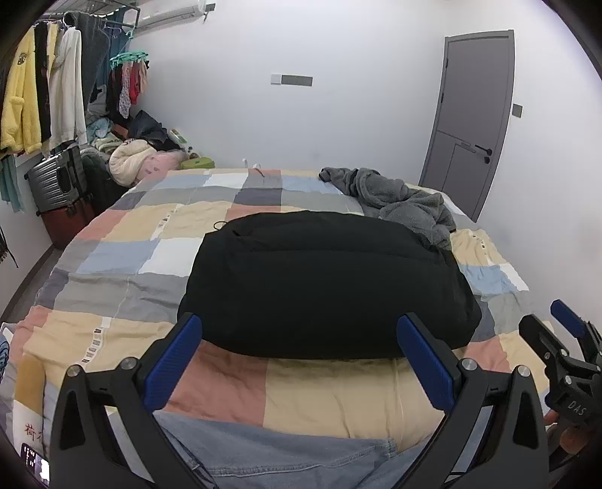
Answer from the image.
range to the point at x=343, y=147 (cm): 193
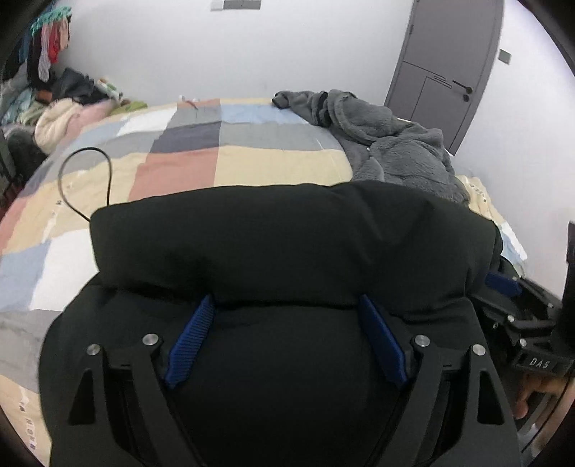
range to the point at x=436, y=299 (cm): 10
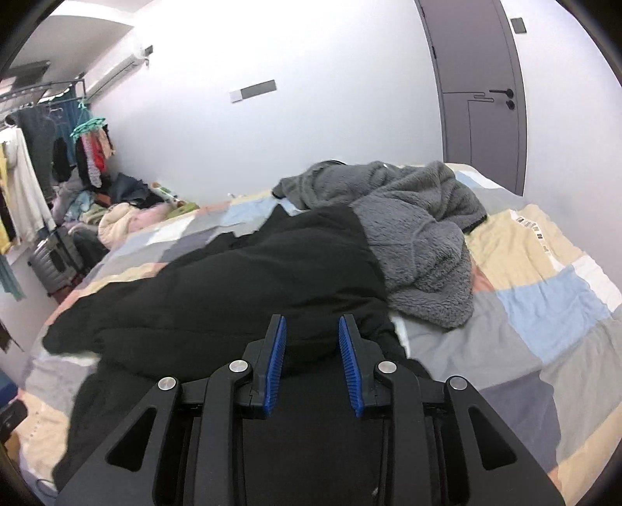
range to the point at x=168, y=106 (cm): 136
